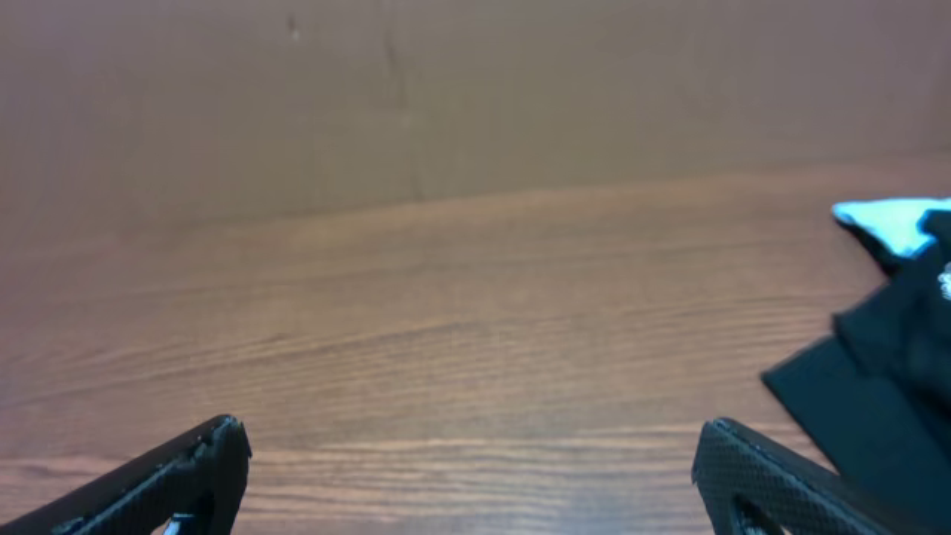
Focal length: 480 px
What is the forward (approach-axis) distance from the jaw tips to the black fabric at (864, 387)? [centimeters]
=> 17.9
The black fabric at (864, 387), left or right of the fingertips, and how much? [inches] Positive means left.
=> -10.0
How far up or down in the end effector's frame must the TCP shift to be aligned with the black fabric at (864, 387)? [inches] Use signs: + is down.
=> 5.1
